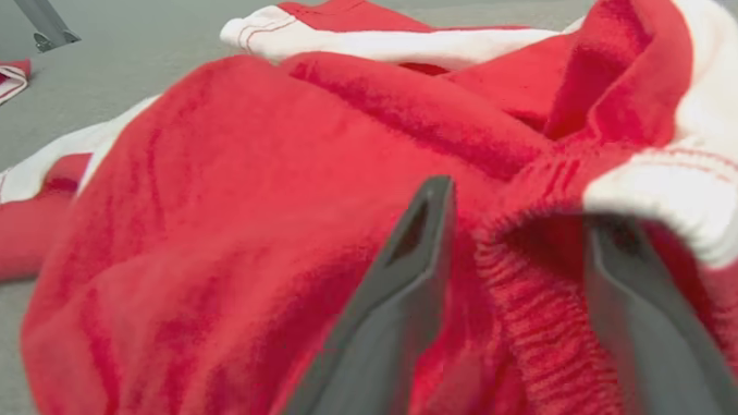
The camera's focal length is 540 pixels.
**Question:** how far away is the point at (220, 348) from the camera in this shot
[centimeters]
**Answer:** 12.5

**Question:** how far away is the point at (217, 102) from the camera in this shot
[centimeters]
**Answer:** 19.9

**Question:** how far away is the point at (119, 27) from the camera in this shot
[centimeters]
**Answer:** 91.2

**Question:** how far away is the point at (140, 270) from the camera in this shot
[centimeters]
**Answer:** 14.8

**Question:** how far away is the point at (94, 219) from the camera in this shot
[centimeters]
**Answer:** 17.9

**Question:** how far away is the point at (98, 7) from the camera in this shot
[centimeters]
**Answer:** 90.9

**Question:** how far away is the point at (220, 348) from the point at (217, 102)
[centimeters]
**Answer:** 10.1

